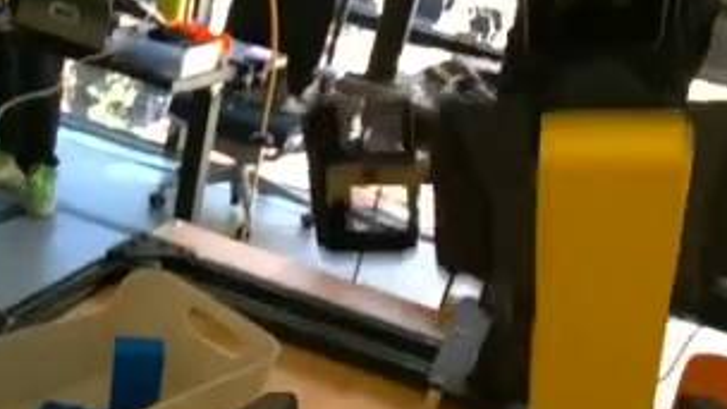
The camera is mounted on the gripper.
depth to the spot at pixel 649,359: 0.18 m
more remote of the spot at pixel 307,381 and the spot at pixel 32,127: The spot at pixel 32,127
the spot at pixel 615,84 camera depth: 0.25 m
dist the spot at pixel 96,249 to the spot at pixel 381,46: 1.91 m
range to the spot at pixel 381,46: 1.21 m
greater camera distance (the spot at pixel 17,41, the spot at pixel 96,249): The spot at pixel 96,249
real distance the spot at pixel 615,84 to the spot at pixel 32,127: 2.92 m
